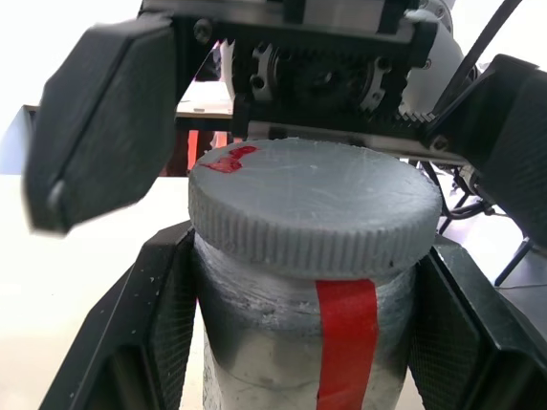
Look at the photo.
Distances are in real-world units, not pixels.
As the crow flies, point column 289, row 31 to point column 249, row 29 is 1.0 cm.
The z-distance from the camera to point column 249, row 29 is 9.6 cm.
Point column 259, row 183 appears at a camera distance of 7.1 cm.
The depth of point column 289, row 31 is 9.6 cm.
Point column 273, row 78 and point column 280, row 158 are 3.4 cm apart.
